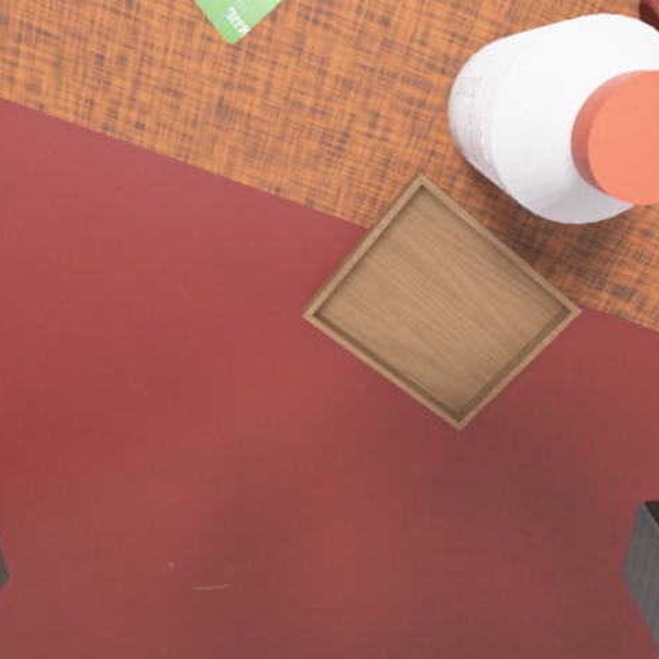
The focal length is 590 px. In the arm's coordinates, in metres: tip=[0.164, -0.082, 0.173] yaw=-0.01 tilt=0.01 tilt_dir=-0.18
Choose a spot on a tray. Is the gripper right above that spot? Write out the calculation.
Tray: pixel (440, 304)
Going straight down, the gripper lands at: (345, 237)
Error right in the picture ≈ 0.046 m
Error up in the picture ≈ -0.034 m
Picture right, in the arm's axes = (cos(yaw), sin(yaw)) = (cos(-0.01), sin(-0.01)) = (1.000, -0.010)
Picture up, in the arm's axes = (-sin(yaw), cos(yaw)) = (0.010, 1.000)
Move = error right · picture right + error up · picture up = 0.046 · (1.000, -0.010) + (-0.034) · (0.010, 1.000) = (0.046, -0.034) m
New position = tip + move = (0.164, -0.082) + (0.046, -0.034) = (0.210, -0.116) m
Distance to move = √(0.046² + (-0.034)²) = 0.057 m
Lined up (within 0.02 m)? 0.057 ≥ 0.02, so no
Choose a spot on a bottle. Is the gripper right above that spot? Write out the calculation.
Bottle: pixel (584, 118)
Going straight down, the gripper lands at: (345, 237)
Error right in the picture ≈ 0.061 m
Error up in the picture ≈ 0.062 m
Picture right, in the arm's axes = (cos(yaw), sin(yaw)) = (cos(-0.01), sin(-0.01)) = (1.000, -0.010)
Picture up, in the arm's axes = (-sin(yaw), cos(yaw)) = (0.010, 1.000)
Move = error right · picture right + error up · picture up = 0.061 · (1.000, -0.010) + 0.062 · (0.010, 1.000) = (0.062, 0.061) m
New position = tip + move = (0.164, -0.082) + (0.062, 0.061) = (0.226, -0.021) m
Distance to move = √(0.062² + 0.061²) = 0.087 m
Lined up (within 0.02 m)? 0.087 ≥ 0.02, so no
